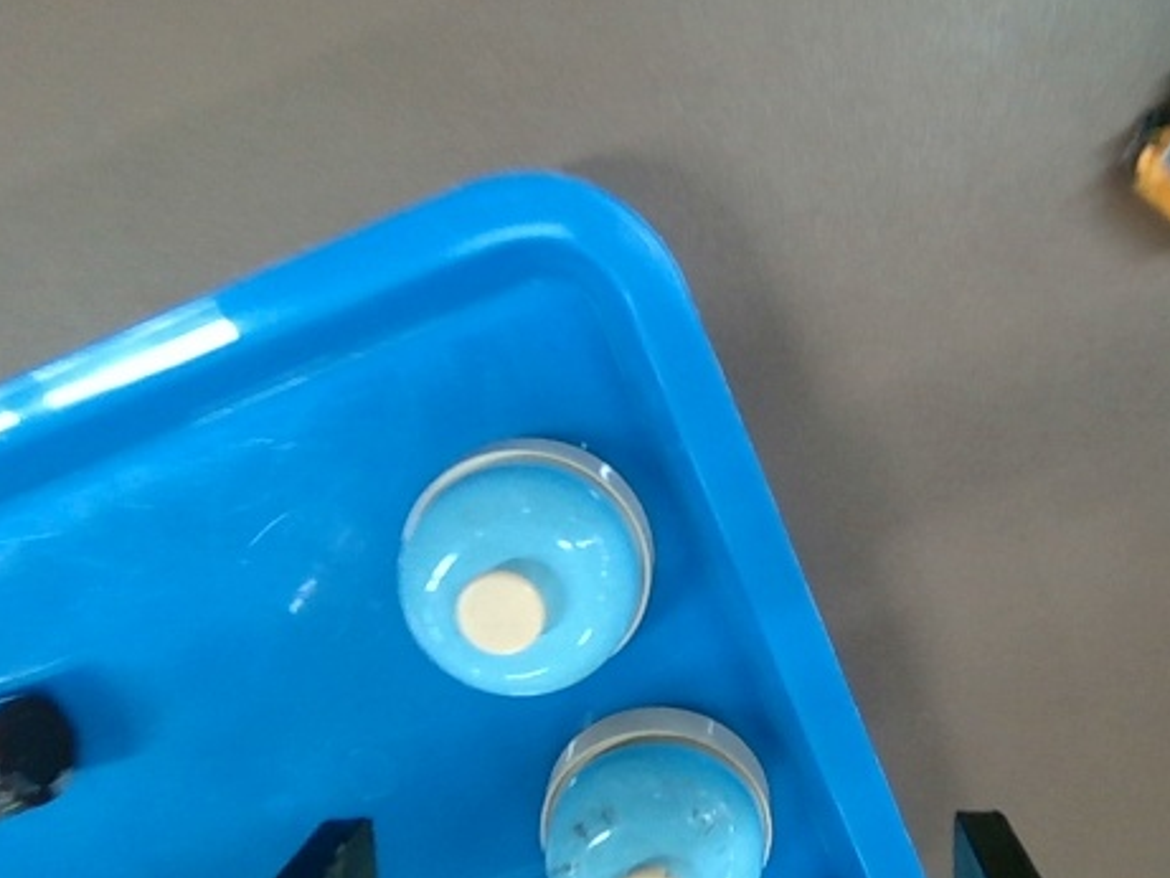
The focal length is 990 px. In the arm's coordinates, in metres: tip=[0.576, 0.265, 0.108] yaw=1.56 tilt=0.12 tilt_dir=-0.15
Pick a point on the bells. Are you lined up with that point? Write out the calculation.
Bells: pixel (524, 572)
Spot straight below the gripper: (692, 598)
Error right in the image: about -0.037 m
Error up in the image: about 0.023 m
Image right, in the arm's axes = (cos(yaw), sin(yaw)) = (cos(1.56), sin(1.56)) = (0.011, 1.000)
Image up, in the arm's axes = (-sin(yaw), cos(yaw)) = (-1.000, 0.011)
Move = error right * image right + error up * image up = -0.037 * (0.011, 1.000) + 0.023 * (-1.000, 0.011) = (-0.023, -0.037) m
New position = tip + move = (0.576, 0.265) + (-0.023, -0.037) = (0.553, 0.228) m
Length of the move = sqrt((-0.023)^2 + (-0.037)^2) = 0.044 m
Lined up (within 0.02 m)? 0.044 >= 0.02, so no
